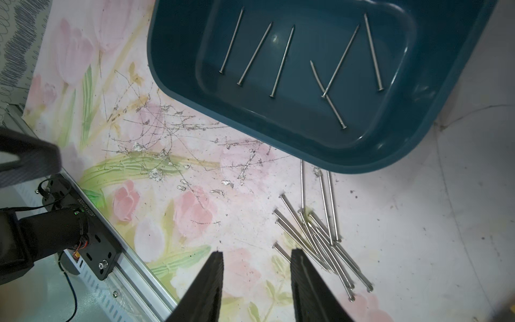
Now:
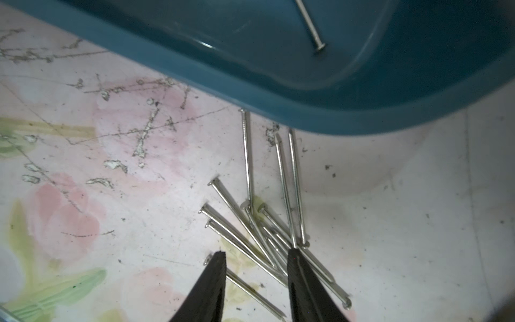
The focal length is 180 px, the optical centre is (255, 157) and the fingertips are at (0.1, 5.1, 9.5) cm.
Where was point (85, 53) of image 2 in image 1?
[221, 126]
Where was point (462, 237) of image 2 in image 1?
[454, 248]
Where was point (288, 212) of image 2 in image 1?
[327, 218]
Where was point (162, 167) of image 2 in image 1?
[252, 186]
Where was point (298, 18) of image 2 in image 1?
[331, 113]
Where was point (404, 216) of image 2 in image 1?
[407, 228]
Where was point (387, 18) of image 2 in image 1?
[381, 113]
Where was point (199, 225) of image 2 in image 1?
[271, 222]
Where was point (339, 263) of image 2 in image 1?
[362, 257]
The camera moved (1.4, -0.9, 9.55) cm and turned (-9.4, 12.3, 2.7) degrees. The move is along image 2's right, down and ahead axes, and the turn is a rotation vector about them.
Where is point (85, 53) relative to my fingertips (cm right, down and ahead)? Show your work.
Same point in image 1: (221, 126)
Lens distortion: small
With the camera's turn undone = (221, 126) rotated by (9.4, -12.3, -2.7) degrees = (174, 94)
Parallax in x = 174 - 85 = 89 px
Pixels from centre = 174 - 255 = -81 px
Depth = (focal length × move right - pixels from centre × move ahead) / parallax = (180 × 1.4 - (-81) × 9.55) / 89 = (252 - (-773.55)) / 89 = 1025.55 / 89 = 11.5 cm
Right of the camera ≈ -10.8 cm
Down from the camera ≈ -6.1 cm
From the fingertips = (right, down, depth) - fingertips = (-10.8, -6.1, 11.5) - (0.1, 5.1, 9.5) = (-10.9, -11.2, 2.0) cm
Is that point where the fingertips would close? no
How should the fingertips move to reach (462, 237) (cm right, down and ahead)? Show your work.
Same point in image 1: (454, 248)
Lens distortion: small
With the camera's turn undone = (454, 248) rotated by (9.4, -12.3, -2.7) degrees = (379, 195)
Parallax in x = 379 - 462 = -83 px
Pixels from centre = 379 - 255 = 124 px
Depth = (focal length × move right - pixels from centre × move ahead) / parallax = (180 × 1.4 - 124 × 9.55) / (-83) = (252 - 1184.2) / (-83) = -932.2 / (-83) = 11.2 cm
Right of the camera ≈ 12.9 cm
Down from the camera ≈ 4.7 cm
From the fingertips = (right, down, depth) - fingertips = (12.9, 4.7, 11.2) - (0.1, 5.1, 9.5) = (12.8, -0.4, 1.7) cm
Is that point where the fingertips would close? no
